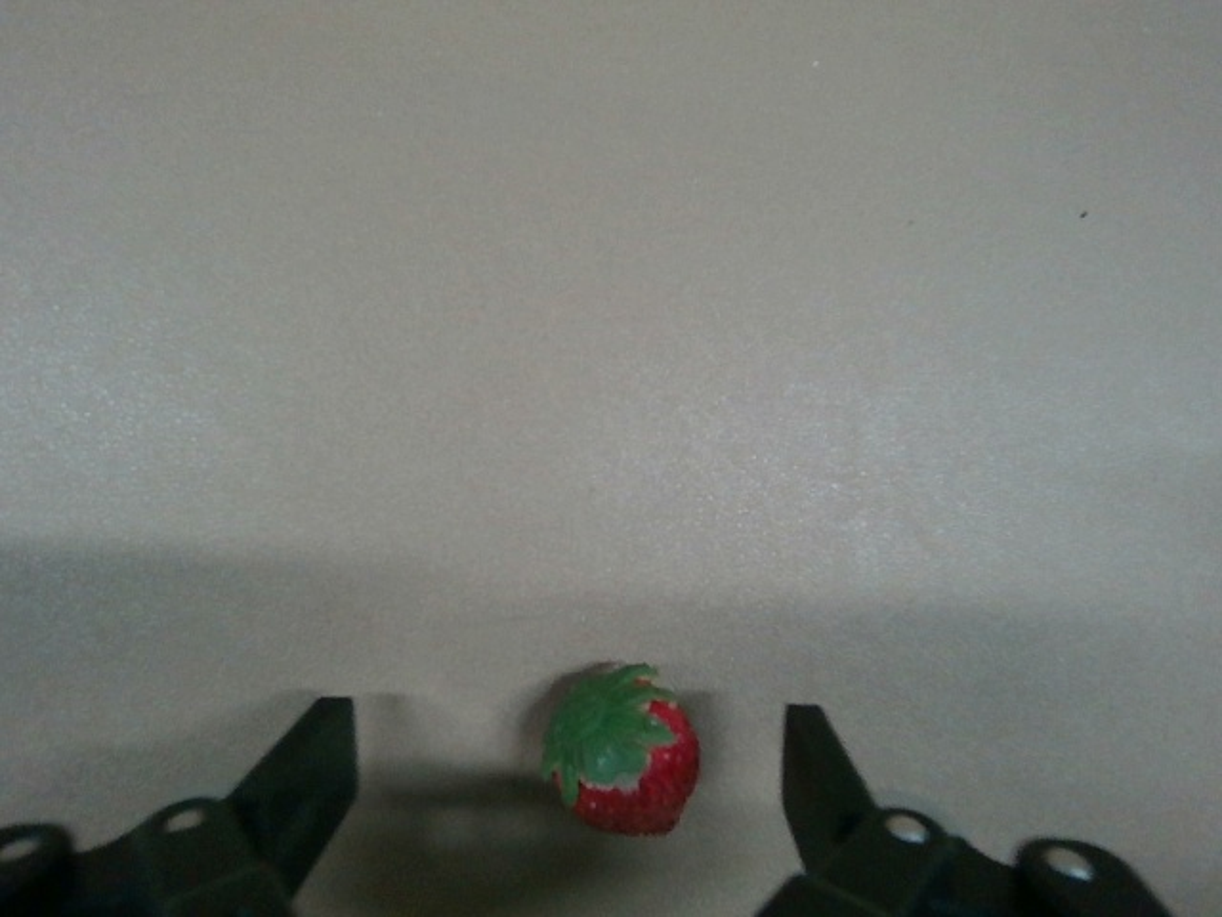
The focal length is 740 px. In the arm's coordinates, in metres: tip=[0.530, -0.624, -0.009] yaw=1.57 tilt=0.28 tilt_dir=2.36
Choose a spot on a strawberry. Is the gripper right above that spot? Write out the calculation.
Strawberry: at (621, 746)
Going straight down, the gripper lands at: (570, 746)
Error right in the image ≈ 0.006 m
Error up in the image ≈ 0.006 m
Image right, in the arm's axes = (cos(yaw), sin(yaw)) = (cos(1.57), sin(1.57)) = (0.001, 1.000)
Image up, in the arm's axes = (-sin(yaw), cos(yaw)) = (-1.000, 0.001)
Move = error right * image right + error up * image up = 0.006 * (0.001, 1.000) + 0.006 * (-1.000, 0.001) = (-0.006, 0.006) m
New position = tip + move = (0.530, -0.624) + (-0.006, 0.006) = (0.524, -0.618) m
Distance to move = sqrt((-0.006)^2 + 0.006^2) = 0.008 m
Lined up (within 0.02 m)? 0.008 < 0.02, so yes
